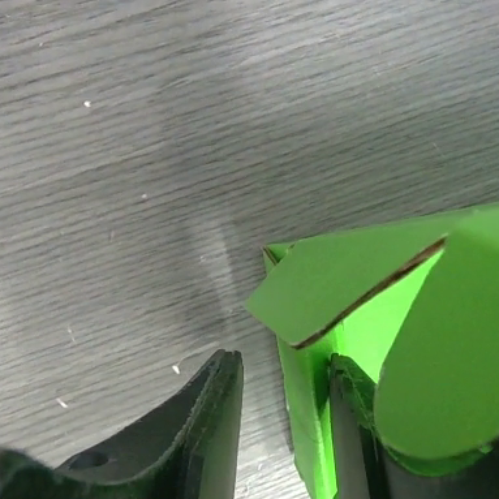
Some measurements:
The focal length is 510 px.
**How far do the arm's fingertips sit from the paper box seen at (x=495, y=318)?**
8.8cm

